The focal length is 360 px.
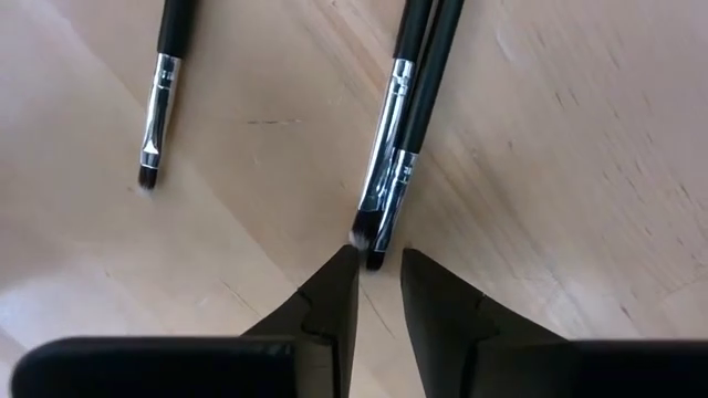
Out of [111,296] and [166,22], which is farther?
[111,296]

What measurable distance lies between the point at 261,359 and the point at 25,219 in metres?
0.104

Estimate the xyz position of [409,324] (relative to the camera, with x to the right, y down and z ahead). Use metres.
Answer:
(0.015, 0.033, 0.097)

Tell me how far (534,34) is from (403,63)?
3.3cm

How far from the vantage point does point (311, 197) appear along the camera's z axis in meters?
0.097

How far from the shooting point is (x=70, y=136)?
0.301 feet

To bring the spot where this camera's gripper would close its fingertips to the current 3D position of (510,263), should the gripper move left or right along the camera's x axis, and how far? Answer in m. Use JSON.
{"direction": "right", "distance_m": 0.035}

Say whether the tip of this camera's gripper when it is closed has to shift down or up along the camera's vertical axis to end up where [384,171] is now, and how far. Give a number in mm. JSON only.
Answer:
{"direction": "up", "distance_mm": 27}

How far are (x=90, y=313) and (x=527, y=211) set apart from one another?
13.1cm

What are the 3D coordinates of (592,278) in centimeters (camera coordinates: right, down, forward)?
(7.0, 2.2, 10.5)

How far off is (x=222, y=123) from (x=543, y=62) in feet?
0.270

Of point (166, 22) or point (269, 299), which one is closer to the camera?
point (166, 22)

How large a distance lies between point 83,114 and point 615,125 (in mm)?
138

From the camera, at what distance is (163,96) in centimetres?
8.9

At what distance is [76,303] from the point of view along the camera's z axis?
0.105 metres

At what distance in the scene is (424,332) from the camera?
3.20 inches

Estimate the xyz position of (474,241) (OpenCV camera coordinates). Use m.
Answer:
(0.033, 0.011, 0.101)

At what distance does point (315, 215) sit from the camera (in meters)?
0.098

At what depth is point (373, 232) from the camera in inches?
3.88

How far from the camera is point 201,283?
10.4cm

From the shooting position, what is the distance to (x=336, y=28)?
86mm

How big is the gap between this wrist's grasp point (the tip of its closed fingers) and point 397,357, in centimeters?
3.0

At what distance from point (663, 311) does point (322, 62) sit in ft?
0.409

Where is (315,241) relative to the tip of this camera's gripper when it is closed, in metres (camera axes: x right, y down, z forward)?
(-0.021, -0.008, -0.009)
